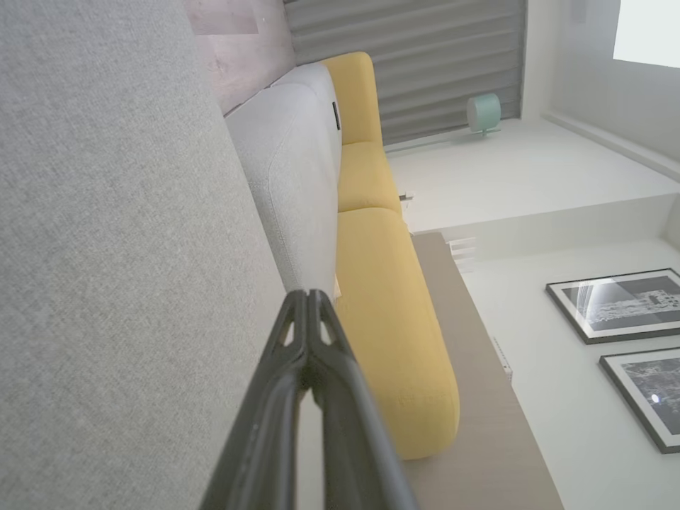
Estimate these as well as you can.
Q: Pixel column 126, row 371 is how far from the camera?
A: 0.162 metres
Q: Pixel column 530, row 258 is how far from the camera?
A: 2.160 metres
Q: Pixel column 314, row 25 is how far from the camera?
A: 3.213 metres
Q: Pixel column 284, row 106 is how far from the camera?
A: 1.056 metres
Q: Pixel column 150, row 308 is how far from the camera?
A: 0.185 metres
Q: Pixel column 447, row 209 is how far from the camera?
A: 2.293 metres
